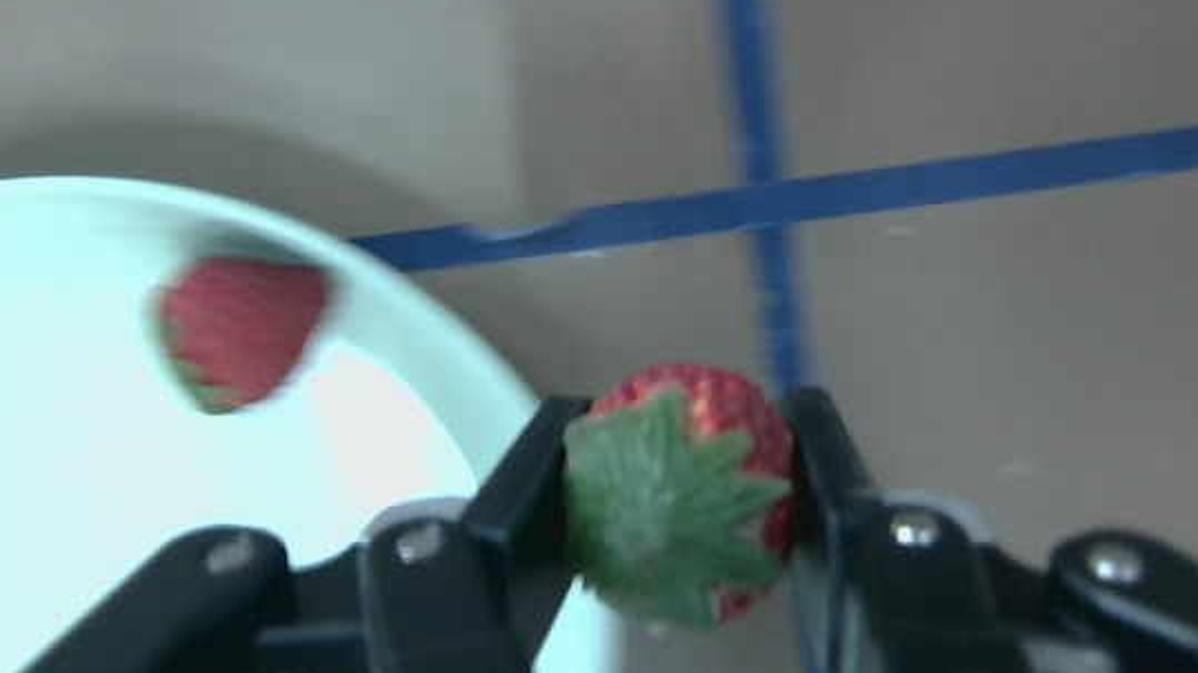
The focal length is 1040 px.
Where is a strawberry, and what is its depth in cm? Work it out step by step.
Pixel: (679, 480)
Opposite edges: (679, 363), (679, 625)
Apparent span = 625 − 363 = 262 px
Physical span ≈ 3.4 cm
Distance = focal length × physical span / apparent span = 1040 × 3.4 / 262 = 13.5 cm
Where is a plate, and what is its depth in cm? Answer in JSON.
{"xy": [45, 454], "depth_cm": 23.2}
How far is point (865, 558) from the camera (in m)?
0.110
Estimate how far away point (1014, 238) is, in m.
0.226
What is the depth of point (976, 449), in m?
0.242
